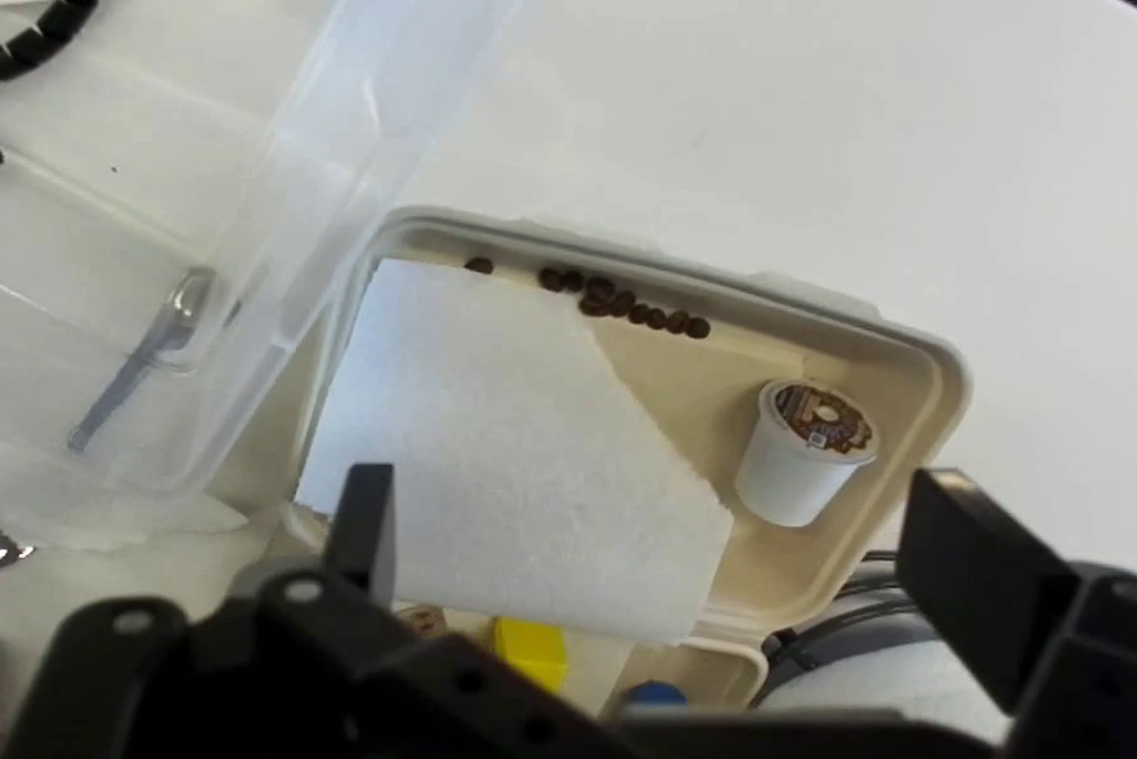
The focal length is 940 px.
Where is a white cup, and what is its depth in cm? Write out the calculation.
Location: (813, 442)
Edge pixels: (789, 526), (828, 387)
Size in the image = √((828 − 789)² + (526 − 387)²) = 144 px
Physical size ≈ 5.9 cm
Depth = focal length × physical size / size in the image = 940 × 5.9 / 144 = 38.5 cm
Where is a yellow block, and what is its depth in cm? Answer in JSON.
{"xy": [527, 639], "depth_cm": 43.0}
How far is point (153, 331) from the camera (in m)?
0.365
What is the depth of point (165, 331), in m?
0.365
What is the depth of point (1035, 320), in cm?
40.0
